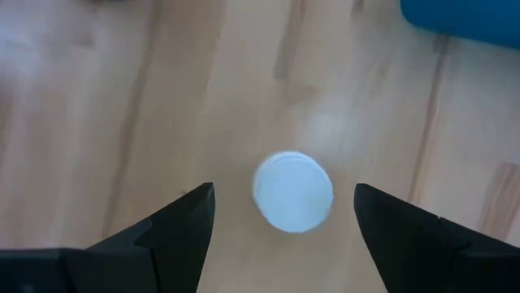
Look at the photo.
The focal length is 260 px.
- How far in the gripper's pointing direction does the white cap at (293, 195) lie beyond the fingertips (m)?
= 0.015
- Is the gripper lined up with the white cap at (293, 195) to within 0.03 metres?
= yep
